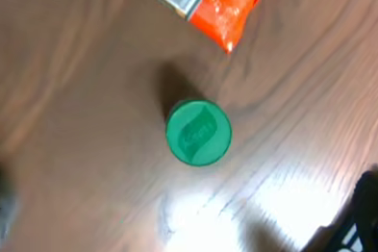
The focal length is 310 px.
What's the range from the camera to the green-lidded jar near (199, 134)? I need it in cm. Just the number. 30.9
Set the gripper width for the green-lidded jar near (199, 134): how wide is it? I need it in cm. Just the number. 6.5
